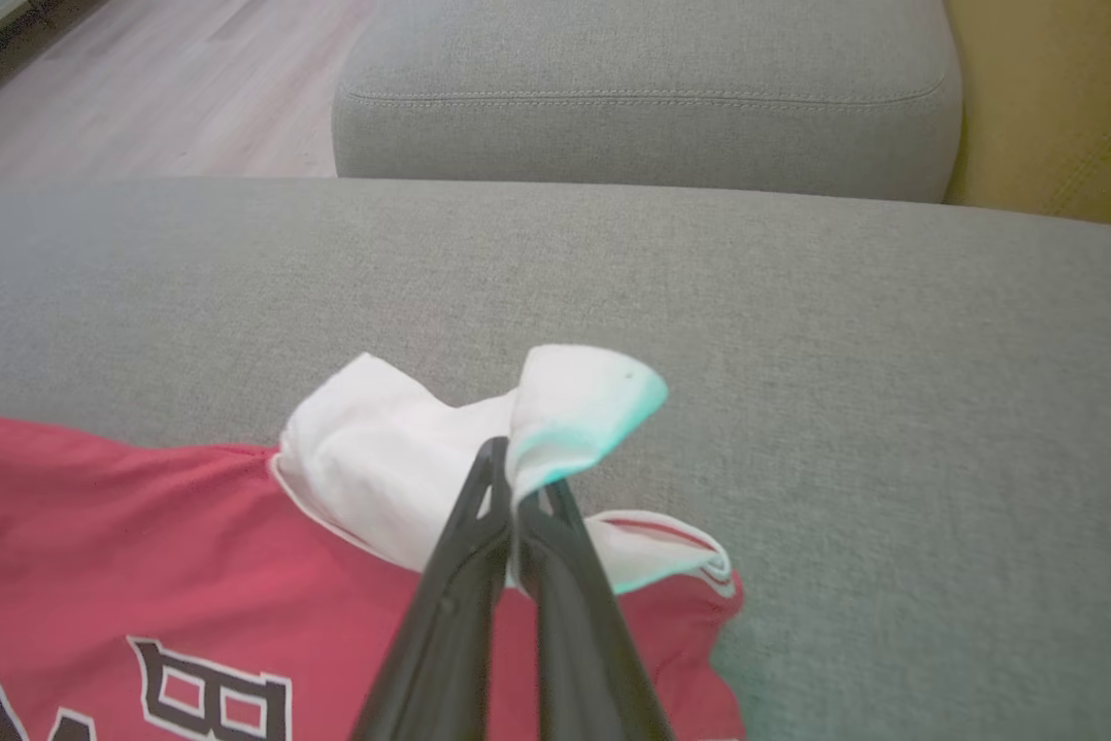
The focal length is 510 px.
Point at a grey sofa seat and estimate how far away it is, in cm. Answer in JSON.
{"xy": [780, 95], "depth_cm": 37.5}
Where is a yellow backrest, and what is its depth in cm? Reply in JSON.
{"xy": [1050, 43], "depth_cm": 31.0}
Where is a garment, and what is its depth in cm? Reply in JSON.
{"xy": [107, 595], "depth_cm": 19.2}
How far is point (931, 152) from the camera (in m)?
0.377
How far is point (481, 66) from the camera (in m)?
0.439
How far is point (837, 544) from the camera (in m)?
0.170
